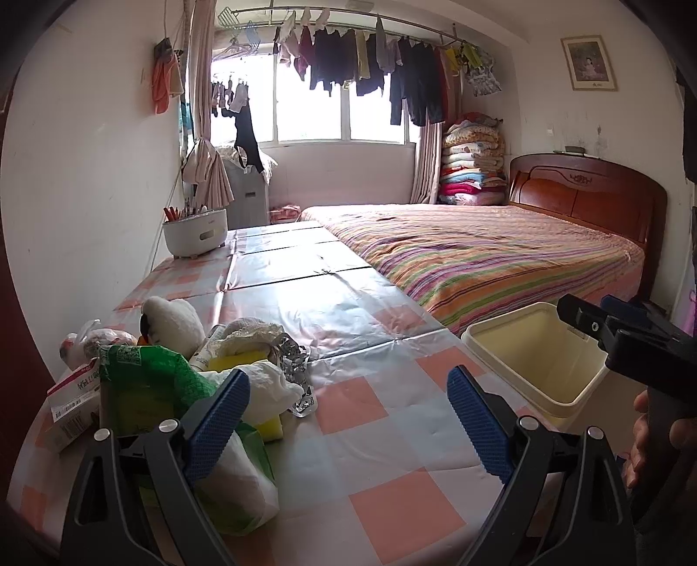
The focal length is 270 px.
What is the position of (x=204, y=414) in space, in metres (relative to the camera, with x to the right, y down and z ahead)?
(-0.050, 0.041, 0.076)

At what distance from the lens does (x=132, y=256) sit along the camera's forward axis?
759 mm

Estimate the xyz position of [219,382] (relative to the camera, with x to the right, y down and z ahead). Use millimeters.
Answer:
(-81, 54, 148)

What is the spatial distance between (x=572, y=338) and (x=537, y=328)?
2.64 inches

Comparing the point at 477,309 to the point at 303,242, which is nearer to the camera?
the point at 477,309

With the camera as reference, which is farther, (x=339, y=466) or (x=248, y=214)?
(x=248, y=214)

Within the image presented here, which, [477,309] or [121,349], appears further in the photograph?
[477,309]

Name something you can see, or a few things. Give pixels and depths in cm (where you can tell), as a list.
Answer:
- white plush toy [173,319]: 22.6 cm
- yellow sponge [236,358]
- green bag [148,383]: 11.4 cm

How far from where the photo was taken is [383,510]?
128 mm

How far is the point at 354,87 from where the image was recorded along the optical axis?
87.04 inches

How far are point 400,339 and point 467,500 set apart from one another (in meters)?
0.201

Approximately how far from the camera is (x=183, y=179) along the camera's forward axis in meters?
1.391

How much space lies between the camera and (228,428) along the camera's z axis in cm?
8.6

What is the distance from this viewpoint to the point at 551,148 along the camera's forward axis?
65.45 inches

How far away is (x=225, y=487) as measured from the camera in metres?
0.095

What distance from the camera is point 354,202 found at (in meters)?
2.894

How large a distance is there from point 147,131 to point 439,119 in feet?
8.323

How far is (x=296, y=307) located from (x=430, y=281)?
0.833ft
